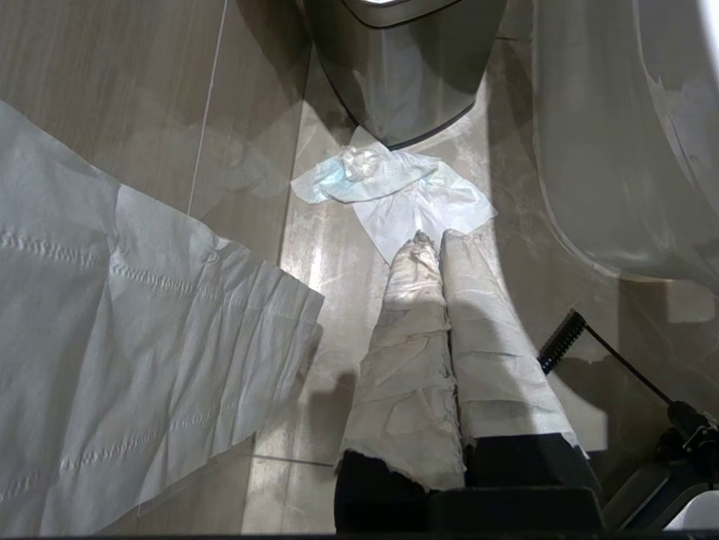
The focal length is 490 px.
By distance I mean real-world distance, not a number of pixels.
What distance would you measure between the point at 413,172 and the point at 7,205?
0.589 m

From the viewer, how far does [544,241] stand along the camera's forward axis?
0.652 m

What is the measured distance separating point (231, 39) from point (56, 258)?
0.390m

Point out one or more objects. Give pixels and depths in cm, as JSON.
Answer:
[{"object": "large paper sheet", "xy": [61, 337], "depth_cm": 12.1}]

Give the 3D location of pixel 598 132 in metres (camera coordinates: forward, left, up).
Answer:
(0.506, -0.258, 0.149)

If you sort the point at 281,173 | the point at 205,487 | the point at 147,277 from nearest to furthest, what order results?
1. the point at 147,277
2. the point at 205,487
3. the point at 281,173

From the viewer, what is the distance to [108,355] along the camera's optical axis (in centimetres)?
14.2

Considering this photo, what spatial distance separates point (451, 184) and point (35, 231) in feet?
1.968

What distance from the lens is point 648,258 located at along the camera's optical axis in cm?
54.6

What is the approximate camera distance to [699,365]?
0.618m

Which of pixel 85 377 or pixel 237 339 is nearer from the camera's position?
pixel 85 377

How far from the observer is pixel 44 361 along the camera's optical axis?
0.116m

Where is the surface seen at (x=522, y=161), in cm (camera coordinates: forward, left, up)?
(67.2, -23.0, 15.3)

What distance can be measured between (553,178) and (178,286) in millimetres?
578

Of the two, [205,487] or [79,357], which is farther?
[205,487]

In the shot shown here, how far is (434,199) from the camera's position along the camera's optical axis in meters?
0.653

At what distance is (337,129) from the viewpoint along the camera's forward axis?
27.33 inches

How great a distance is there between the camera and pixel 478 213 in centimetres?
65.7
